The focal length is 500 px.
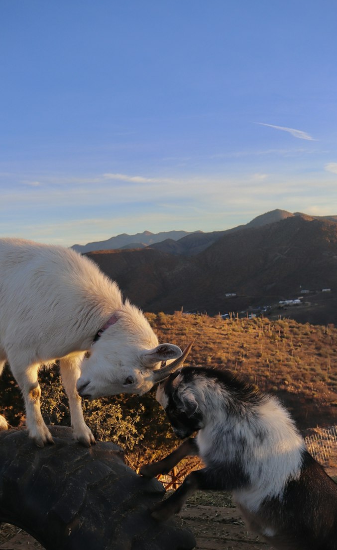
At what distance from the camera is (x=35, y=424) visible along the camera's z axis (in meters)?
3.13

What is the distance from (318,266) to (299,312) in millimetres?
17535

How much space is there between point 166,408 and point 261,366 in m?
25.7

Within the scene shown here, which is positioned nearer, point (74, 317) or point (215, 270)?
point (74, 317)

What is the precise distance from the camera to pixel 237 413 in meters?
2.90

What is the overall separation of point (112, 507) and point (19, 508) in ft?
1.83

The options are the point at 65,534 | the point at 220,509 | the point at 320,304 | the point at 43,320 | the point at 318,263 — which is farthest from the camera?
the point at 318,263

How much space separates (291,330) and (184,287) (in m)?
33.1

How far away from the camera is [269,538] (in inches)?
116

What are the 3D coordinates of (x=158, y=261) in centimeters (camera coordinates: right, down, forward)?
(-158, -205, 7590)

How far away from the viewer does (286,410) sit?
3157 millimetres

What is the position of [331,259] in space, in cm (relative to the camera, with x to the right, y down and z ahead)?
(2231, -204, 6760)

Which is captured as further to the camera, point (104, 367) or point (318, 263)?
point (318, 263)

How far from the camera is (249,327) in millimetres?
35336

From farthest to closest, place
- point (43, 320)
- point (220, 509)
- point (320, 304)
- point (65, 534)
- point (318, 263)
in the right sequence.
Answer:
point (318, 263), point (320, 304), point (220, 509), point (43, 320), point (65, 534)

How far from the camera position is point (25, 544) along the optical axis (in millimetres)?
4439

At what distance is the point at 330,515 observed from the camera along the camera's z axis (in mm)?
2927

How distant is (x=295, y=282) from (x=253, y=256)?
500 inches

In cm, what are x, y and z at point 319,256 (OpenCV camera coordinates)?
(2135, -260, 6961)

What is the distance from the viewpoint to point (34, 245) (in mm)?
3675

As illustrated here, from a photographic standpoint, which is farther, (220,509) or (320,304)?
(320,304)

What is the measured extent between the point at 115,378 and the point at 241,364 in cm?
2477

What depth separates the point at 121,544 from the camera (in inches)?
101
